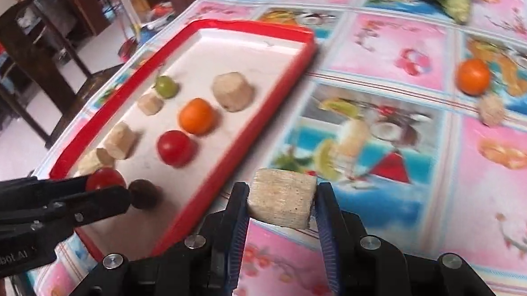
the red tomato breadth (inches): 1.3
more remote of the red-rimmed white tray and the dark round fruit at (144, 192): red-rimmed white tray
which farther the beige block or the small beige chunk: small beige chunk
